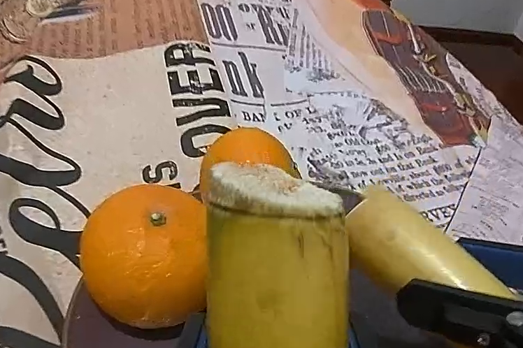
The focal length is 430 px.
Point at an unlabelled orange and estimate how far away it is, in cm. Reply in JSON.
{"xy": [144, 253], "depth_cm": 16.7}
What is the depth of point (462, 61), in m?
1.708
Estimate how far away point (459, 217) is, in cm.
26.2
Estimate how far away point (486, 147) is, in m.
0.331
